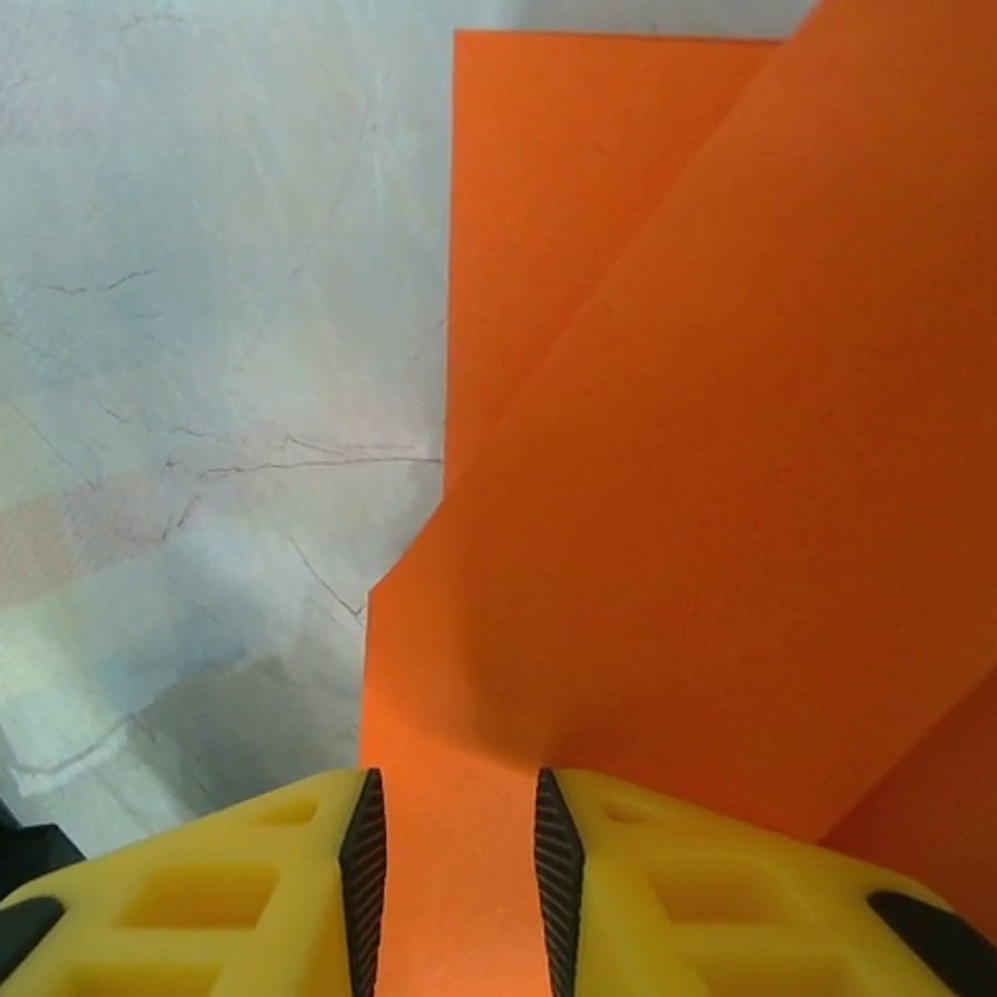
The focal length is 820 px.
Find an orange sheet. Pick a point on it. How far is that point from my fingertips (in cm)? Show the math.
Where the fingertips would meet: pixel (460, 809), depth: about 9.3 cm
Orange sheet: pixel (833, 441), depth: about 6.0 cm
Forward = object depth - fingertip depth = 6.0 - 9.3 = -3.3 cm
Right of the fingertips: about 2.7 cm
Down from the fingertips: about -4.0 cm
Distance = sqrt(forward^2 + right^2 + down^2) = sqrt((-3.3)^2 + 2.7^2 + (-4.0)^2) = 5.8 cm
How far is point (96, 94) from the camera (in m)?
0.122
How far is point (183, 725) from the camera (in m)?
0.184
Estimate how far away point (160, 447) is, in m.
0.146
